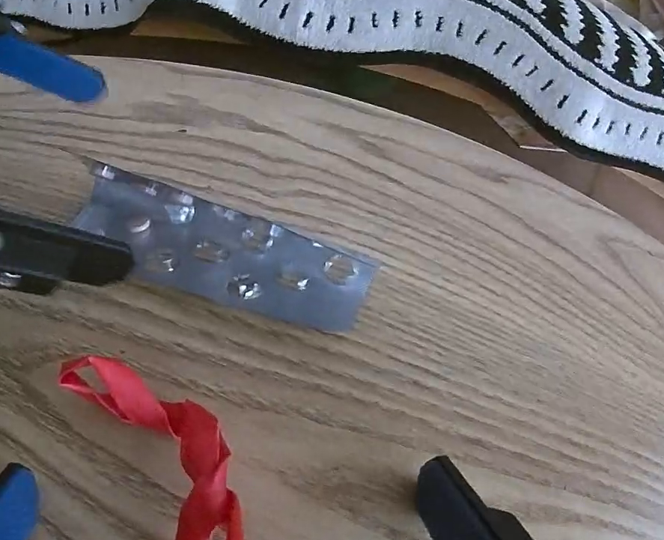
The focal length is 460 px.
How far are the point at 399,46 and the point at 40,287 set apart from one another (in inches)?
25.51

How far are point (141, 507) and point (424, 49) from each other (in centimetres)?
68.0

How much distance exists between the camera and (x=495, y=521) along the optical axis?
81mm

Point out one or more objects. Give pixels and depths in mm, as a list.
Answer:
- blister pack (250, 269): 145 mm

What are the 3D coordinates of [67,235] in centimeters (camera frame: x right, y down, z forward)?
(-6.4, -1.0, 10.0)

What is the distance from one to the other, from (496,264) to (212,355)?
115mm

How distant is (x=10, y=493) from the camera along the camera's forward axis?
0.075m

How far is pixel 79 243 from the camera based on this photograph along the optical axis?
0.104m

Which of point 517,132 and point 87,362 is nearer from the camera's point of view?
point 87,362

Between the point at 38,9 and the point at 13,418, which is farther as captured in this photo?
the point at 38,9

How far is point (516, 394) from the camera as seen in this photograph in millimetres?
139

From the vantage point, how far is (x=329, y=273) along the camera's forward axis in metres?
0.150

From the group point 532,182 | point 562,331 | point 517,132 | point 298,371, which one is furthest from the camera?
point 517,132

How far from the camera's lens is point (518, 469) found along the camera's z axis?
0.122 meters

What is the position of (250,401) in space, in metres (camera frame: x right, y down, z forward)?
(-0.022, 0.036, 0.121)

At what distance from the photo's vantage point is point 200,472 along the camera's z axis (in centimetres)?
9.1

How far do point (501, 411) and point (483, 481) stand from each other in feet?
0.080

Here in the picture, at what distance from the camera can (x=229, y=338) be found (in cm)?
13.2
